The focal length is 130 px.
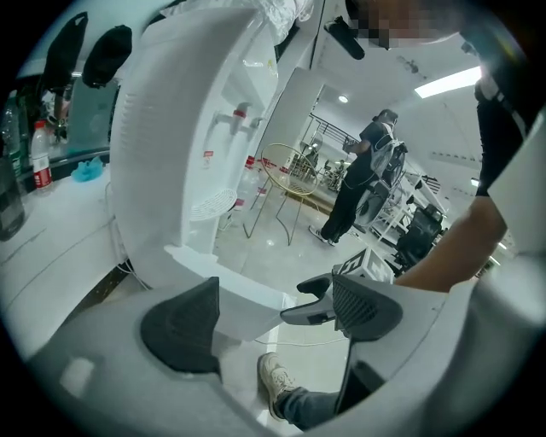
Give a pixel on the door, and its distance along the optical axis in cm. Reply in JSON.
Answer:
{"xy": [227, 299], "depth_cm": 21.8}

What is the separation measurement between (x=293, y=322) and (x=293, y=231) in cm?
117.0

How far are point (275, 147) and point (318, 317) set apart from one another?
178.9 centimetres

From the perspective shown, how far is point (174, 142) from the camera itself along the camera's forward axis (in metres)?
0.145

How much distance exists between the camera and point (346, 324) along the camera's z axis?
0.064 metres

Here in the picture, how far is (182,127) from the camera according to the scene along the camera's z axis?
0.136 m

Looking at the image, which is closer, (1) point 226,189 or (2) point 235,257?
(1) point 226,189

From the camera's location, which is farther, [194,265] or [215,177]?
[215,177]

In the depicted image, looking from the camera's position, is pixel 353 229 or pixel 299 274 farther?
pixel 353 229

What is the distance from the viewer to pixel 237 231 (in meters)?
0.976

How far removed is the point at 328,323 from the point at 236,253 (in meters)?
0.704

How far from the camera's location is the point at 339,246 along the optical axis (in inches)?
60.66

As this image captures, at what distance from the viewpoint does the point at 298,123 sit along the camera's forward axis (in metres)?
1.444

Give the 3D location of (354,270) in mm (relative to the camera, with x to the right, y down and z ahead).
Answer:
(103, 71, 146)

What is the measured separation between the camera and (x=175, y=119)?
130mm

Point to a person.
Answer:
(362, 179)

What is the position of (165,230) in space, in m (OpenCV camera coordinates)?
(-0.222, 0.028, 0.215)

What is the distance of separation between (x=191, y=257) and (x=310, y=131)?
2145 mm

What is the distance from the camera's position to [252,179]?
87.5 cm
